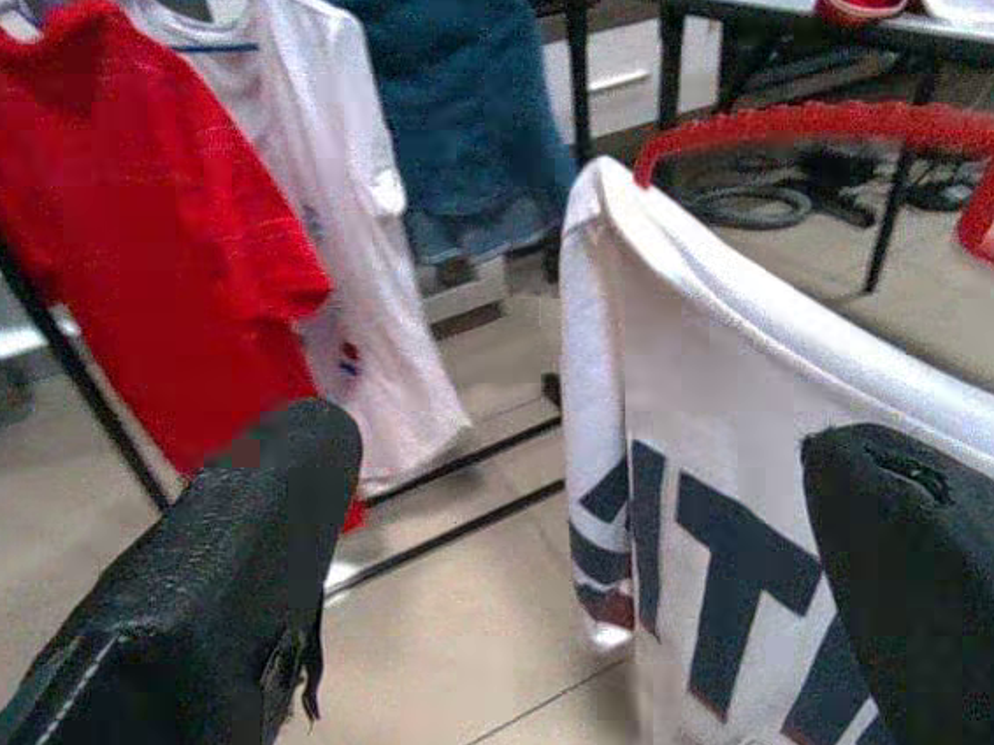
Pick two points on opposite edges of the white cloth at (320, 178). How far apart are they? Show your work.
True size ≈ 46.6 cm
Endpoints: (238, 17), (454, 439)
Size in pixels = √((454 − 238)² + (439 − 17)²) = 474 px
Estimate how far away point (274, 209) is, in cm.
61.9
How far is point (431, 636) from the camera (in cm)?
91.2
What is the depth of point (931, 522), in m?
0.073
